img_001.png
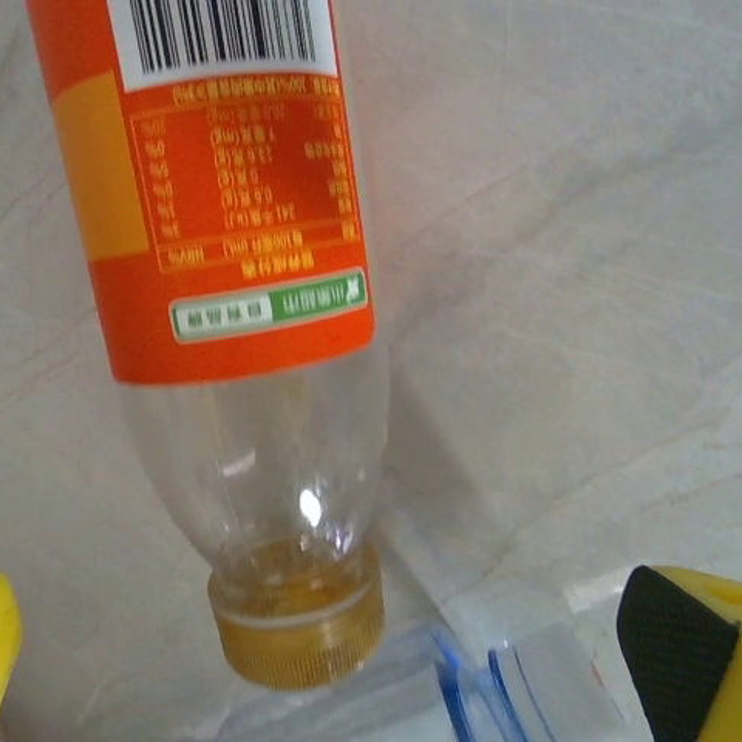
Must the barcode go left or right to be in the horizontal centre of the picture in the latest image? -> right
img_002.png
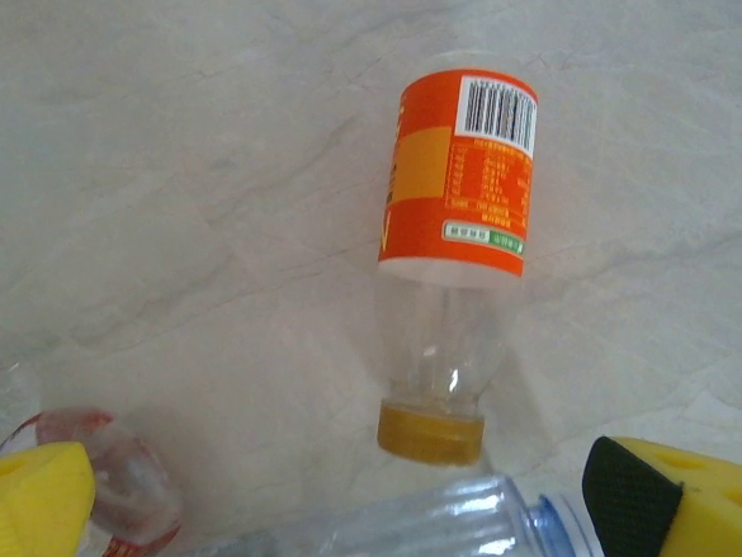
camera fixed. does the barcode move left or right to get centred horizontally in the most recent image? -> left
